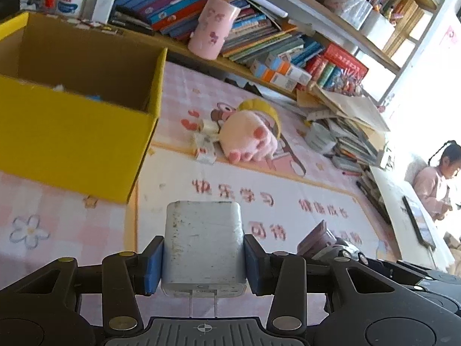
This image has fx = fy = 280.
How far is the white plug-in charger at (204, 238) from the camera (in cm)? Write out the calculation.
True size ≈ 4.7 cm
Edges: (203, 297), (205, 201)
Size in pixels = √((205 − 203)² + (297 − 201)²) = 96 px
Distance = focal length × true size / size in pixels = 280 × 4.7 / 96 = 13.7 cm
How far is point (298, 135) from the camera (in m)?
0.68
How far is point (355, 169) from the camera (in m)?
0.68
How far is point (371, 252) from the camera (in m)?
0.44
